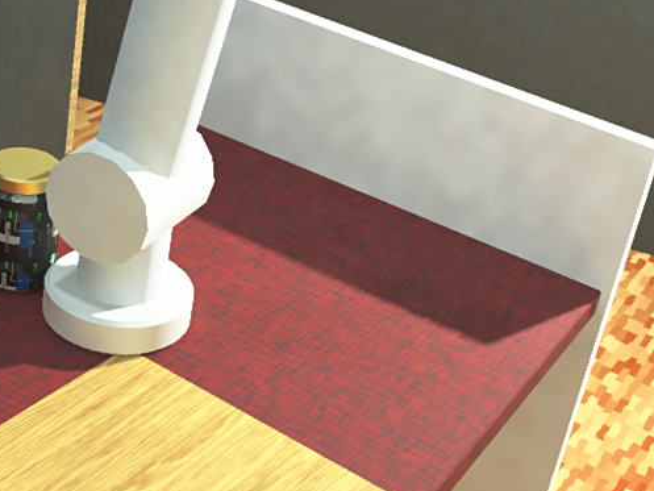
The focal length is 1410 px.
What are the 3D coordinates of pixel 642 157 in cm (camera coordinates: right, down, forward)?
(30.4, -8.5, 136.5)

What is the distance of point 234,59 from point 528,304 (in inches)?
16.93

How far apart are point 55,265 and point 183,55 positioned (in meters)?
0.263

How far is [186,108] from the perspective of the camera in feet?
3.654

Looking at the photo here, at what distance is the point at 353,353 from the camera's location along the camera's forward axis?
4.153ft

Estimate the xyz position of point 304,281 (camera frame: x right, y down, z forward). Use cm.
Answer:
(-2.2, 3.4, 135.8)

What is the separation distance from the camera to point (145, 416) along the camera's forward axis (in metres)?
1.136

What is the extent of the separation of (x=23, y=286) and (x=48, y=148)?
498 millimetres

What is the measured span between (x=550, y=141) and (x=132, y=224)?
474 millimetres

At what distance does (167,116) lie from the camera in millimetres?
1110

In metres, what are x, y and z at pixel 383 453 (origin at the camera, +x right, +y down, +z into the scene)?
(0.046, 0.169, 1.149)

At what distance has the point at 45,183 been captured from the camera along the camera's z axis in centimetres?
120.8

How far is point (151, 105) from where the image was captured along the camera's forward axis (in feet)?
3.618

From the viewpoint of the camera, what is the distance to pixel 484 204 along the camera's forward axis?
57.82 inches

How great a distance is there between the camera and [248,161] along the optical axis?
155.4 centimetres

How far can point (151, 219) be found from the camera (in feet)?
3.714
